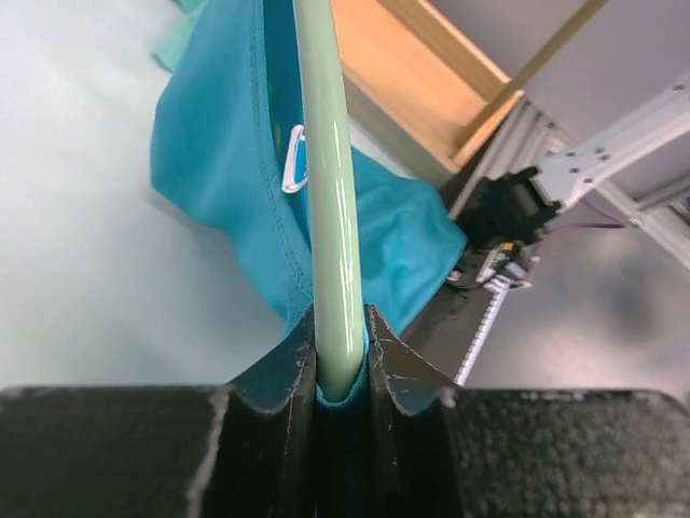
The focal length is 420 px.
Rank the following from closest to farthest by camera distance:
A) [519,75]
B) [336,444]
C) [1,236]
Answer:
[336,444], [1,236], [519,75]

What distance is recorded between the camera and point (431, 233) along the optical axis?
53.0cm

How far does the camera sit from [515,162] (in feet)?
2.30

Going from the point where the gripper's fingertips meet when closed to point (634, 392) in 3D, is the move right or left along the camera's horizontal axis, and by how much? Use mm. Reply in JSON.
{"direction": "right", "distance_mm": 26}

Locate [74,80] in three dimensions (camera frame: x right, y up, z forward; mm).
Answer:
(-331, 220, 505)

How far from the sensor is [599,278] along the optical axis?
0.68 m

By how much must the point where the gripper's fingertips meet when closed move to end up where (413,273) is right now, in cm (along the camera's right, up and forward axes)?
(8.1, 0.4, 36.6)

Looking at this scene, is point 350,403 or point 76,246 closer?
point 350,403

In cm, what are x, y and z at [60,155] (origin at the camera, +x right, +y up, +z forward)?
(-32.6, 12.0, 47.2)

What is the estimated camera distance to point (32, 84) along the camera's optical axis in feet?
1.60

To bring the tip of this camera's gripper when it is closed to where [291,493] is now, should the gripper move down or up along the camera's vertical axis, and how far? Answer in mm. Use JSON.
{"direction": "down", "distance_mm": 20}

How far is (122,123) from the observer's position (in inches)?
19.96

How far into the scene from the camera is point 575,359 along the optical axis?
2.008 ft

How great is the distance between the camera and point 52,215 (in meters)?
0.45

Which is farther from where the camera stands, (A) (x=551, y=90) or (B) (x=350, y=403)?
(A) (x=551, y=90)

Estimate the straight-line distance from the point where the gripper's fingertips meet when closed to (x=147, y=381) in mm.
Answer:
364

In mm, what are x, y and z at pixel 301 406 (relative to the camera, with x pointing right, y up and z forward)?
(-8, -23, 69)

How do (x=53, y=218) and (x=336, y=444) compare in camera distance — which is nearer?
(x=336, y=444)

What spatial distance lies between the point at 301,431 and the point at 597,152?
1.629 ft

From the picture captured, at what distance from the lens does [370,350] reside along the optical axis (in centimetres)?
10.1

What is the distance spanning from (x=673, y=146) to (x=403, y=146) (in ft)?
1.47

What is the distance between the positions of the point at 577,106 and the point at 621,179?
0.16m

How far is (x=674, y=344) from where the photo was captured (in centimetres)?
68.9

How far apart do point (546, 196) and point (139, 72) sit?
52.5cm

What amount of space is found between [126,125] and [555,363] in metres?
0.65

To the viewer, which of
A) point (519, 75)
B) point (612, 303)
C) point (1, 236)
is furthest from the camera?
point (612, 303)

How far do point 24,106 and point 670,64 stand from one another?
0.85m
